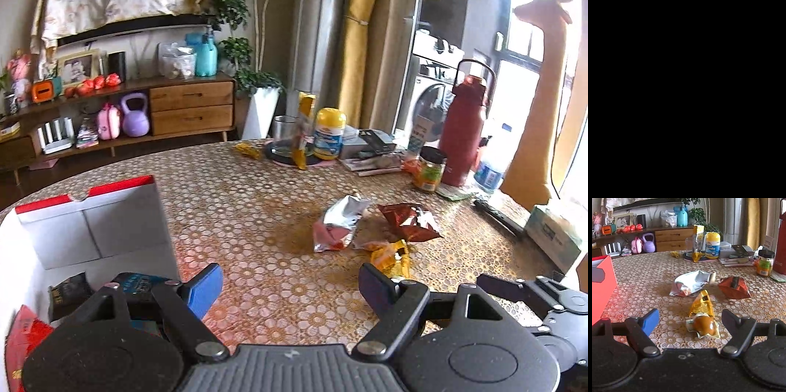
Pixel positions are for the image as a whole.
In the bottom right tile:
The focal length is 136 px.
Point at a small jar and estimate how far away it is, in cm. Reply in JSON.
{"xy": [765, 263], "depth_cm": 40.5}
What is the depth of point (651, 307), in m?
0.31
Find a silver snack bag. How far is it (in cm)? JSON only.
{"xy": [692, 283], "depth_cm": 37.1}
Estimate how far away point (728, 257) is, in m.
0.56
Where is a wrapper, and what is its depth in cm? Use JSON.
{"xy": [704, 325], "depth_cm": 22.5}
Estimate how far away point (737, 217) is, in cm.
146.7
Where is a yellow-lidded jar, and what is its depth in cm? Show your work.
Location: (712, 245)
Endpoints: (711, 259), (713, 232)
Size in the image = sqrt((713 - 711)^2 + (259 - 232)^2) = 27 px
Real size ≈ 11.4 cm
Depth = focal length * real size / size in the image = 136 * 11.4 / 27 = 57.4 cm
